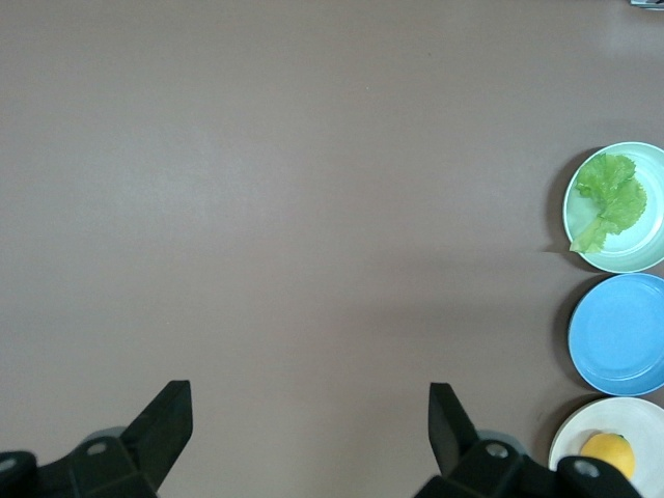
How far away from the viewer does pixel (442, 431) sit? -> 5.1 inches
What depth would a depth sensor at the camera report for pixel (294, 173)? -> 24.1 inches
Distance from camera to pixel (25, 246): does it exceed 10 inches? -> Yes
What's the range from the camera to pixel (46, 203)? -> 23.9 inches
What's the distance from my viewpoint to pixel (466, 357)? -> 25.3 inches
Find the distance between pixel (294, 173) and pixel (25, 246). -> 16.8 inches
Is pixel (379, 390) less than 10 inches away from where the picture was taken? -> No
